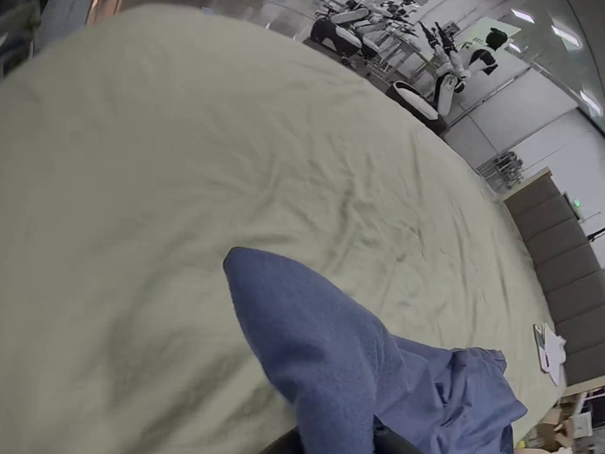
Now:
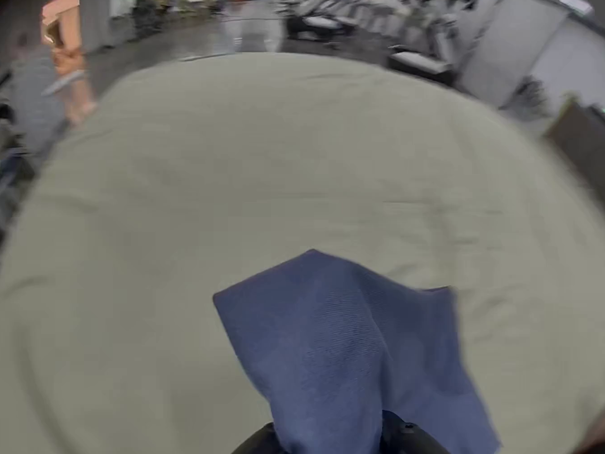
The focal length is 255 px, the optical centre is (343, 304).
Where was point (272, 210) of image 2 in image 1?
[172, 143]
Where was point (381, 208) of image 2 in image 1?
[285, 177]
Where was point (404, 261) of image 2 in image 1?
[284, 231]
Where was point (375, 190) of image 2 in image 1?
[288, 161]
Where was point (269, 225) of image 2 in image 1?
[160, 155]
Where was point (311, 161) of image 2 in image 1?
[239, 117]
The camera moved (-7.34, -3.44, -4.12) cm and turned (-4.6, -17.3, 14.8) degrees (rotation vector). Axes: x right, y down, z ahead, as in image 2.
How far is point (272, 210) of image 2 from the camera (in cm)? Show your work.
Match in image 1: (172, 143)
Lens distortion: too large to triangulate
Depth by eye ≈ 27.2 cm
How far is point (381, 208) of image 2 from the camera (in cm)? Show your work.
Match in image 1: (285, 177)
Lens distortion: too large to triangulate
Depth by eye ≈ 31.1 cm
